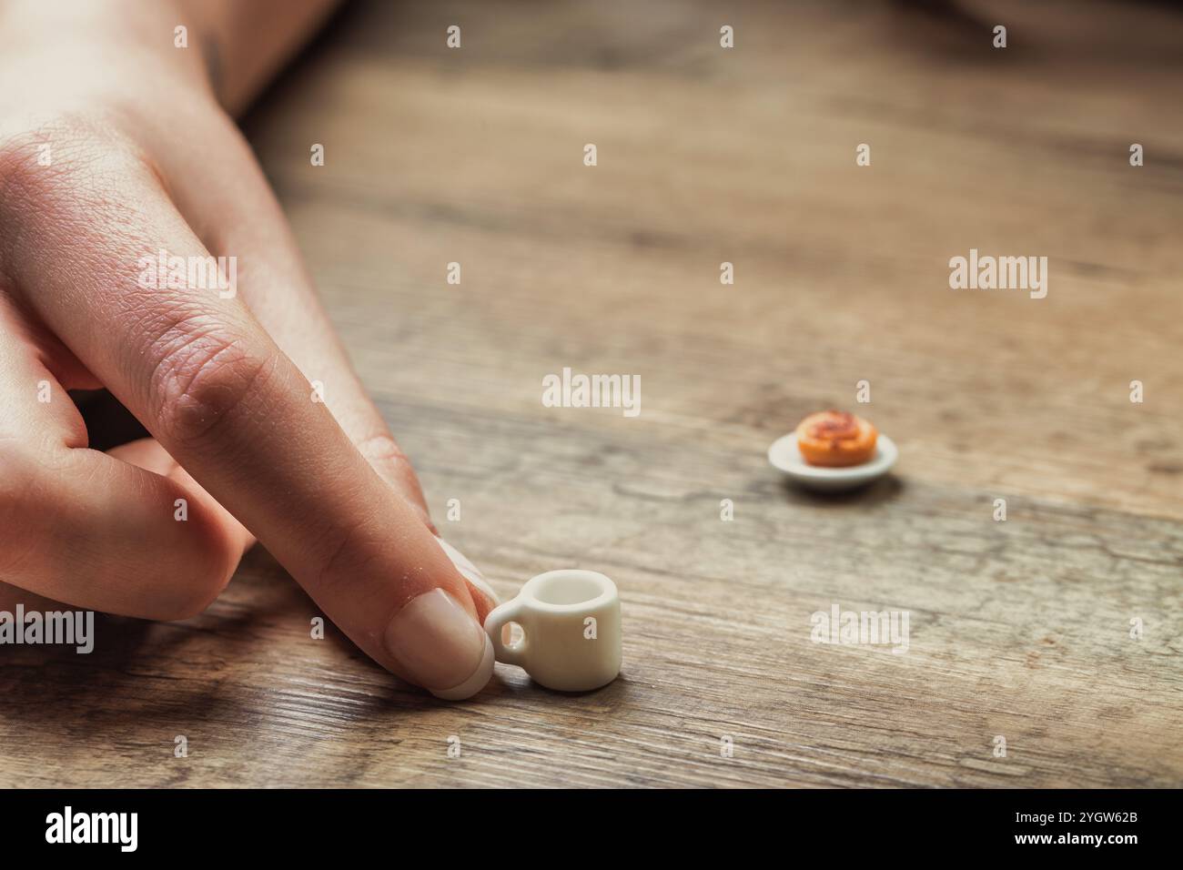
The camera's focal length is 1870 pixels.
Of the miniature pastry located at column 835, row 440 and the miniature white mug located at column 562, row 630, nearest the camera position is the miniature white mug.
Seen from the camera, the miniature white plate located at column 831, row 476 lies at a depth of 27.0 cm.
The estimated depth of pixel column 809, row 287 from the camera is 34.3 cm.
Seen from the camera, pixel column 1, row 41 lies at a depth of 26.5 cm.
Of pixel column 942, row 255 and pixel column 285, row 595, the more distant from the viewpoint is pixel column 942, row 255.
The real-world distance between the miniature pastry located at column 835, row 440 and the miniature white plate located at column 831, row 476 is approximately 0.6 cm.
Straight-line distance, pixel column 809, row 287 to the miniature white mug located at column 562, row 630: 14.0 cm.
